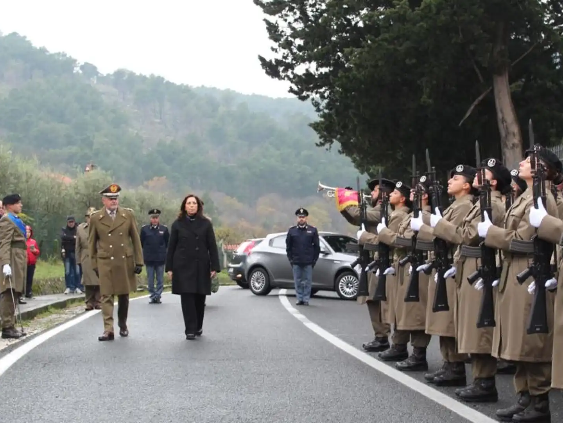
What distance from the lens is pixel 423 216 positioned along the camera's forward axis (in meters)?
9.58

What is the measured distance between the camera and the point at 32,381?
8.79 m

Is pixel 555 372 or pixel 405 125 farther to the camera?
pixel 405 125

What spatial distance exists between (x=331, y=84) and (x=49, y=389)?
1801 centimetres

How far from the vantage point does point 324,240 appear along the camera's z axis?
2366cm

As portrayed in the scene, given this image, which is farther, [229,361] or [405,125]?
[405,125]

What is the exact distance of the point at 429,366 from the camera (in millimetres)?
9810

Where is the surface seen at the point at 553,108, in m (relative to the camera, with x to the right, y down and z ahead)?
(6.36, -2.40, 24.05)

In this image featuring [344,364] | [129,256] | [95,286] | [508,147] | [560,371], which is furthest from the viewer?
[508,147]

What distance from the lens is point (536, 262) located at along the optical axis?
664 centimetres

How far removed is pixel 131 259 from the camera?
13.0m

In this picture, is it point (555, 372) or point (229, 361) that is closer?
point (555, 372)

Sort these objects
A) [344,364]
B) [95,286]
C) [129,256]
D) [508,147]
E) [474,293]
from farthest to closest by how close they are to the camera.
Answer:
1. [508,147]
2. [95,286]
3. [129,256]
4. [344,364]
5. [474,293]

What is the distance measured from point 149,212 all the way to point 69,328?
8795mm

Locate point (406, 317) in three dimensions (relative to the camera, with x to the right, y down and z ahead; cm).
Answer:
(115, 98, 948)

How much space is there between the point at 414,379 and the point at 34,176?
52.2 m

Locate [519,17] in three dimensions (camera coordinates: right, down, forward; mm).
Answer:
(4979, -4062, 21562)

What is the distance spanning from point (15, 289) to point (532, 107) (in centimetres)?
1461

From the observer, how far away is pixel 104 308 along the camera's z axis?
41.5 ft

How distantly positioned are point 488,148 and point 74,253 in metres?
10.6

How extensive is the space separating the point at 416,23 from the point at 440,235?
44.0 feet

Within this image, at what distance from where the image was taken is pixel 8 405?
7572 millimetres

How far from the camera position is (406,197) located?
10415 millimetres
